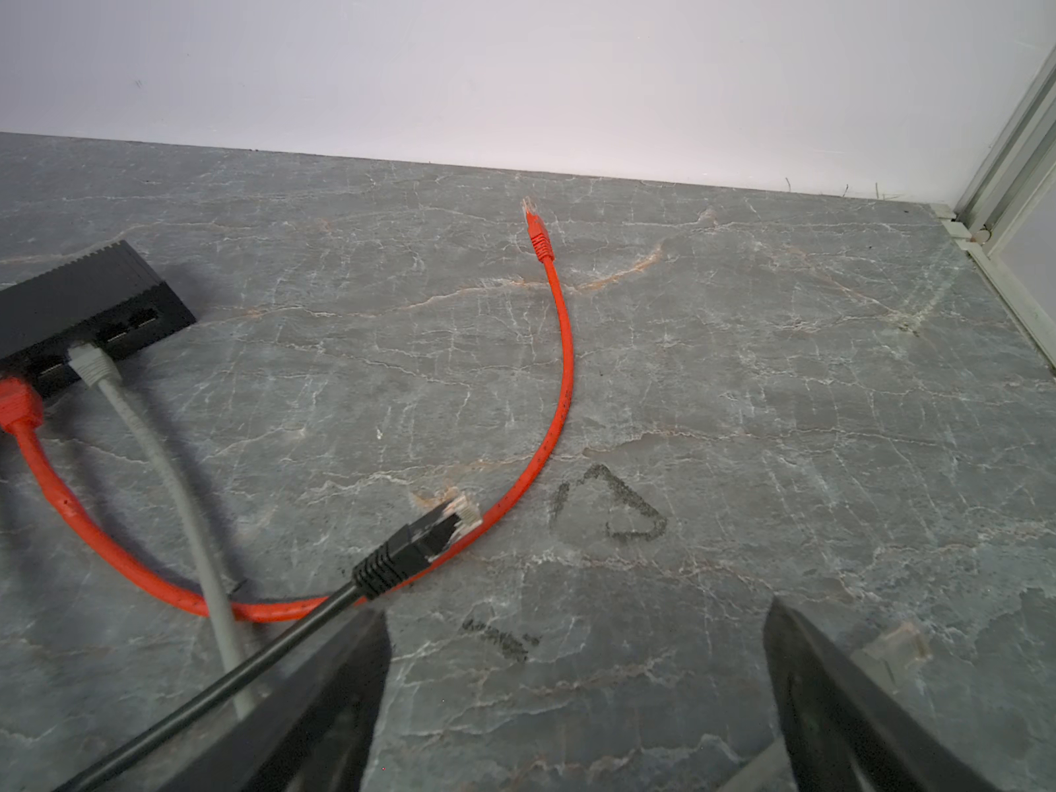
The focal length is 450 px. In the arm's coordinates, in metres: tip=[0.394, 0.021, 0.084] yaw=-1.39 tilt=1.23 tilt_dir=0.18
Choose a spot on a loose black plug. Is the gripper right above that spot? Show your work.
Loose black plug: pixel (430, 532)
Where the gripper would land: (576, 705)
Error right in the picture ≈ -0.047 m
Error up in the picture ≈ 0.038 m
Picture right, in the arm's axes = (cos(yaw), sin(yaw)) = (cos(-1.39), sin(-1.39)) = (0.180, -0.984)
Picture up, in the arm's axes = (-sin(yaw), cos(yaw)) = (0.984, 0.180)
Move = error right × picture right + error up × picture up = -0.047 × (0.180, -0.984) + 0.038 × (0.984, 0.180) = (0.029, 0.053) m
Target = tip + move = (0.394, 0.021) + (0.029, 0.053) = (0.423, 0.074) m
Distance to move = √(0.029² + 0.053²) = 0.060 m
Lined up (within 0.02 m)? 0.060 ≥ 0.02, so no
